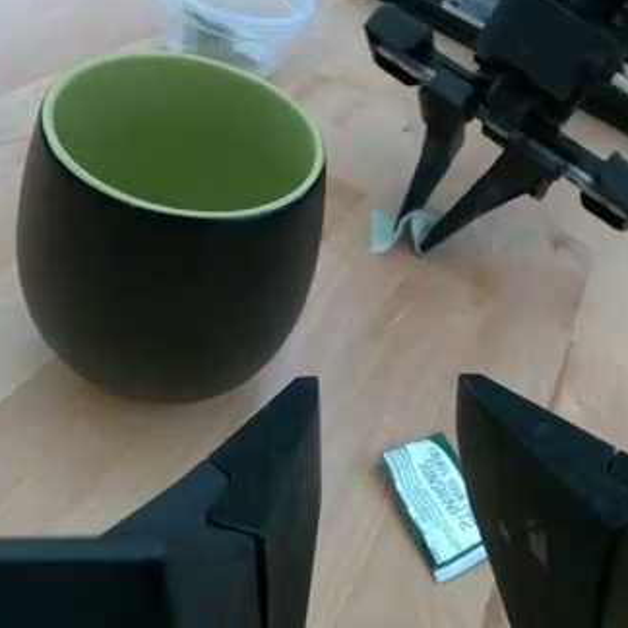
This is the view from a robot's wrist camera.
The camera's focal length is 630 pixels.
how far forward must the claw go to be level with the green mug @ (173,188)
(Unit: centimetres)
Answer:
14.1 cm
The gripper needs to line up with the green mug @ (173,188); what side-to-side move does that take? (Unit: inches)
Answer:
2.7 in to the left
